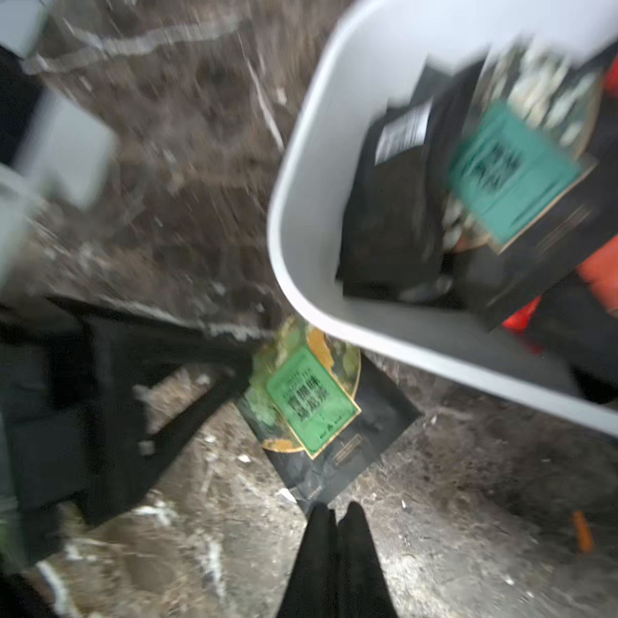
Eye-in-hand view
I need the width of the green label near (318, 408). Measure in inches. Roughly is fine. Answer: 2
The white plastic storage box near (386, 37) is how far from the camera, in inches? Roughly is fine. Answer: 7
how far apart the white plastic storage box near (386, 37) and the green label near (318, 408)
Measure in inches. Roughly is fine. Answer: 7
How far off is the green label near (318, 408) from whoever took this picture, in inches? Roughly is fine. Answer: 8
